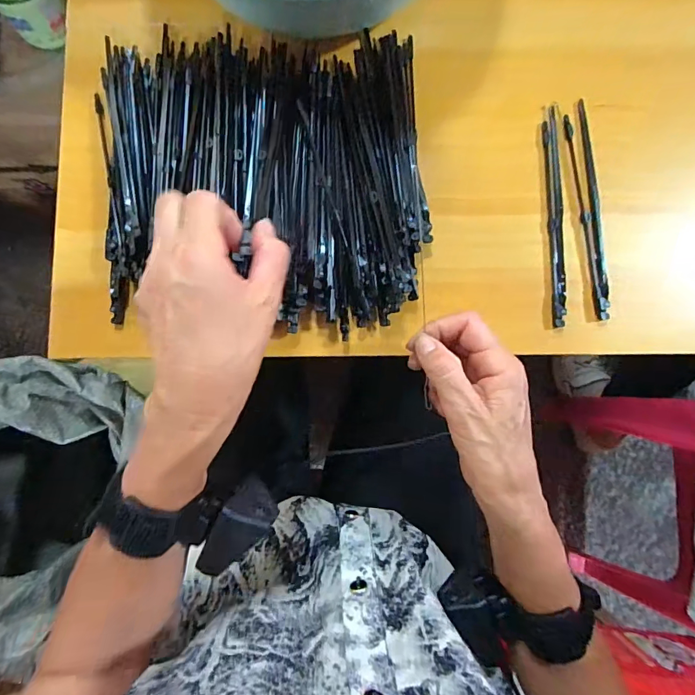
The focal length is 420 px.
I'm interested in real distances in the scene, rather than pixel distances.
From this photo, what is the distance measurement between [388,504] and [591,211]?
1.102 feet

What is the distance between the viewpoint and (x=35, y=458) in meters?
0.617

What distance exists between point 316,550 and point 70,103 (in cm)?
43.7

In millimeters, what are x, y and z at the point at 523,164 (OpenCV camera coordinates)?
(153, -160, 360)

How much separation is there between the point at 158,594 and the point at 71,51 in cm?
44.5

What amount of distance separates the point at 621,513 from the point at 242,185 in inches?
37.23

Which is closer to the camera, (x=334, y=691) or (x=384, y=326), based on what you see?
(x=334, y=691)

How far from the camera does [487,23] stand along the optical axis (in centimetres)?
35.3

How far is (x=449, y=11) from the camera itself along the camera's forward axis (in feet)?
1.165

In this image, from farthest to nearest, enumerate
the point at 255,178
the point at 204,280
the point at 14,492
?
1. the point at 14,492
2. the point at 255,178
3. the point at 204,280

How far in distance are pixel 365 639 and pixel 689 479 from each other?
0.529 m

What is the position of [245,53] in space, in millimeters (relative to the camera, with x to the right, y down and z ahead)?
(-83, -240, 330)

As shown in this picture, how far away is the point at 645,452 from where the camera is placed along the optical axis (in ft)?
2.837

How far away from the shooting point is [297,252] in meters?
0.320

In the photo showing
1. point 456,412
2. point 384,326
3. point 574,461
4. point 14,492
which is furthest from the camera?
point 574,461

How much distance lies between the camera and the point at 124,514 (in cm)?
23.4

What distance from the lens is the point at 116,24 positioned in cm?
35.6

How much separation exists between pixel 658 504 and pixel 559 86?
0.855 m

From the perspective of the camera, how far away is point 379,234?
0.324 m

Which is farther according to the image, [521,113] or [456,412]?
[521,113]

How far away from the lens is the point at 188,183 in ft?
1.003

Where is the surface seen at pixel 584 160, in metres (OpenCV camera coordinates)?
(0.200, -0.160, 0.352)

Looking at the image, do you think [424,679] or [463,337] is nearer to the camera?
[424,679]
